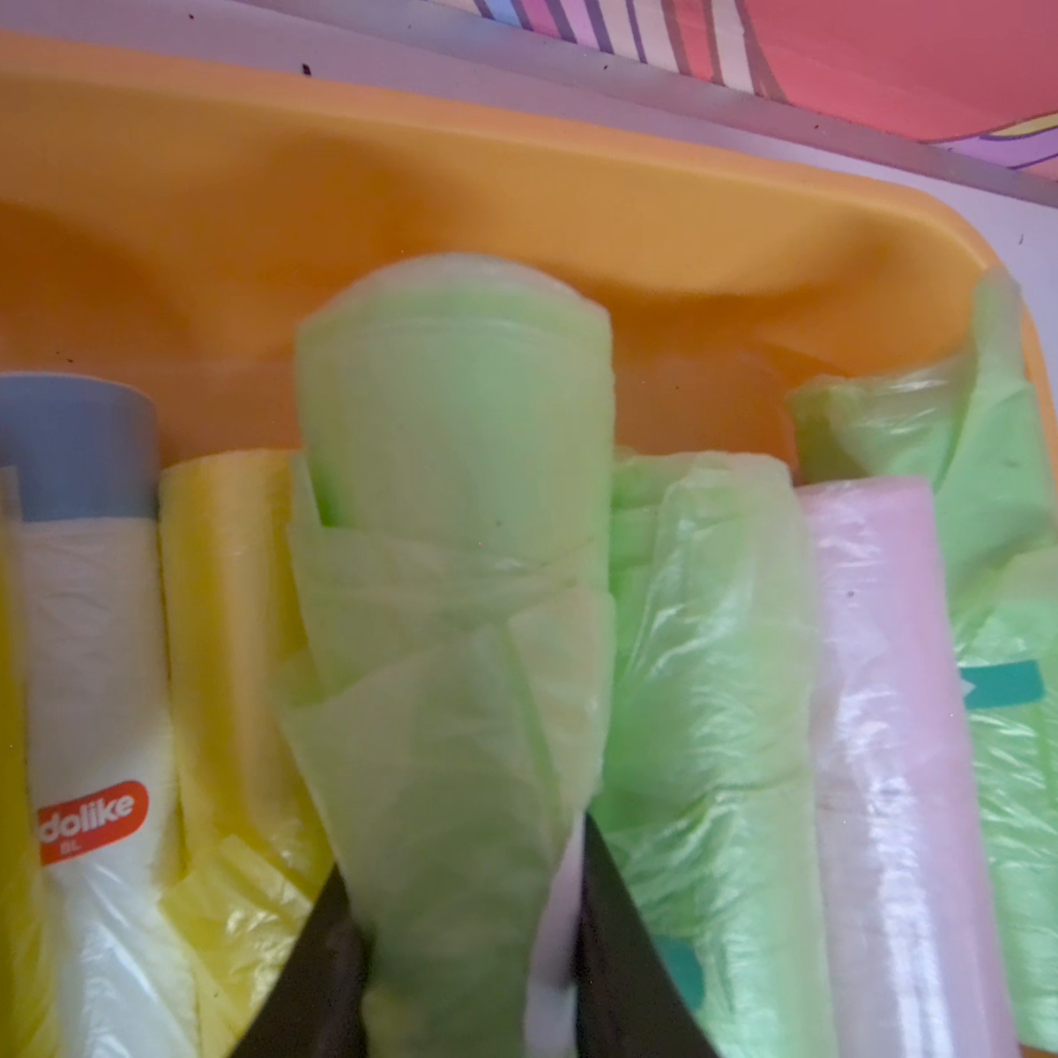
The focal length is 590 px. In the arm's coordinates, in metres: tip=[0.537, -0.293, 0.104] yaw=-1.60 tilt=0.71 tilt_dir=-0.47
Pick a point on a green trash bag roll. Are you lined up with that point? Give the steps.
Green trash bag roll: at (949, 420)
Where the gripper would land if lowered vertically: (456, 854)
Offset right in the picture ≈ 0.120 m
Offset up in the picture ≈ 0.079 m
Picture right, in the arm's axes = (cos(yaw), sin(yaw)) = (cos(-1.60), sin(-1.60)) = (-0.029, -1.000)
Picture up, in the arm's axes = (-sin(yaw), cos(yaw)) = (1.000, -0.029)
Move = offset right * picture right + offset up * picture up = 0.120 * (-0.029, -1.000) + 0.079 * (1.000, -0.029) = (0.076, -0.122) m
New position = tip + move = (0.537, -0.293) + (0.076, -0.122) = (0.613, -0.415) m
Length of the move = sqrt(0.076^2 + (-0.122)^2) = 0.144 m
Lined up (within 0.02 m)? 0.144 >= 0.02, so no
